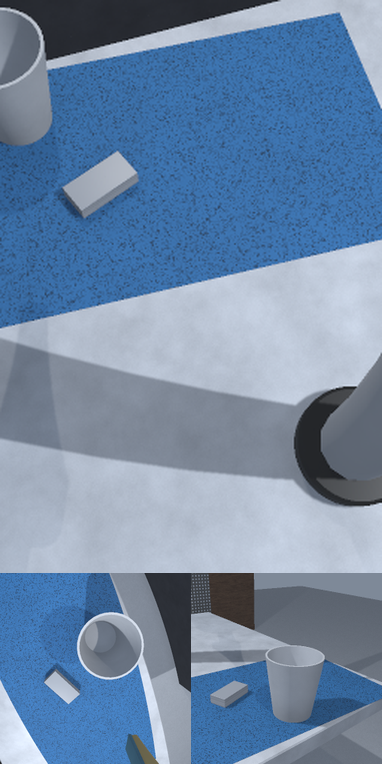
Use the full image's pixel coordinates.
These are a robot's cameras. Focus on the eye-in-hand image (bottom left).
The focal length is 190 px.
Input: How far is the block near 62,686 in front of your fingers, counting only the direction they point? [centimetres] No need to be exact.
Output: approx. 21cm
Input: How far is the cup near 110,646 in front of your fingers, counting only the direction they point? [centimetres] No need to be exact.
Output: approx. 22cm
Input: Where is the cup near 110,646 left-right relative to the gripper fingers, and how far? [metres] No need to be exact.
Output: 0.09m to the right
